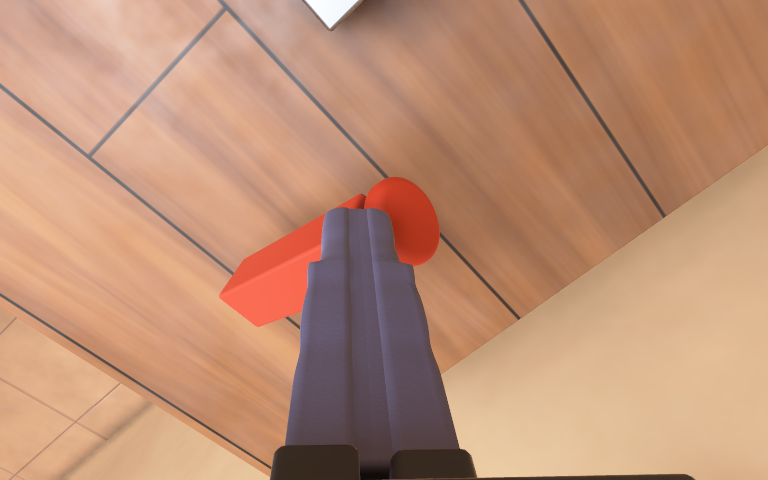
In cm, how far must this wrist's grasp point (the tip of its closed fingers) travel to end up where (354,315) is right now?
6.2

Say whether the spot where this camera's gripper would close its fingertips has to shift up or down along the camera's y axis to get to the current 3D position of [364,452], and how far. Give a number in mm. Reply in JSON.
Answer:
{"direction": "down", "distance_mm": 36}

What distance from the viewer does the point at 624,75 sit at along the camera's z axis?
29.1cm

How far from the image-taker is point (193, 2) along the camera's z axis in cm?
25.9

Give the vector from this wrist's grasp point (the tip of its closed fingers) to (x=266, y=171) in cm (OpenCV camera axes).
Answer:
(-6.2, -3.8, 13.4)

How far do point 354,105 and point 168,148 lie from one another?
11.2cm

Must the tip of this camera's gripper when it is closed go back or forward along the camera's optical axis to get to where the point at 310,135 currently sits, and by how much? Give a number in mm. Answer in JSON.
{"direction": "forward", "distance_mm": 126}

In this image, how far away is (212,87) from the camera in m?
0.28

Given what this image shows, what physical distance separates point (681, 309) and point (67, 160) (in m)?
0.50

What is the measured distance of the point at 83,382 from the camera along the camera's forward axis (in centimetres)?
133.0

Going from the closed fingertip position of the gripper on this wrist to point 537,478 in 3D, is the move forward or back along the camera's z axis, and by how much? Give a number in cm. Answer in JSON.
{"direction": "back", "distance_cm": 10.6}

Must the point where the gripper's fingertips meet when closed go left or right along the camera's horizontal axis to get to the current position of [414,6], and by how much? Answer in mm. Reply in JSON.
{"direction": "right", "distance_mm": 26}

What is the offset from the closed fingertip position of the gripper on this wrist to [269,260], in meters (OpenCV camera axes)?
(-0.044, 0.013, 0.065)

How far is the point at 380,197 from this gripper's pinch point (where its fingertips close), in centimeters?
2.0

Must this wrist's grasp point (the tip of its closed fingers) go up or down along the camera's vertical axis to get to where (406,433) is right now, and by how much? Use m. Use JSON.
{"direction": "down", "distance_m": 0.034}

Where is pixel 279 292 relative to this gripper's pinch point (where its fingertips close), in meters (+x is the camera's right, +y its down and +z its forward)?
(-0.039, 0.028, 0.064)

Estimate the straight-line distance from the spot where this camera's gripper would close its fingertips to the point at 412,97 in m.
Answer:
0.15

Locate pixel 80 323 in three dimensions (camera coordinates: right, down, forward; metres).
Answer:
(-0.208, 0.057, 0.340)

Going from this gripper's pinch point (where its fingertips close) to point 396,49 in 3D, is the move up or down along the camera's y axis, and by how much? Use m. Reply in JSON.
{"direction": "up", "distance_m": 0.103}

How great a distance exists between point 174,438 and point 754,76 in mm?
1168
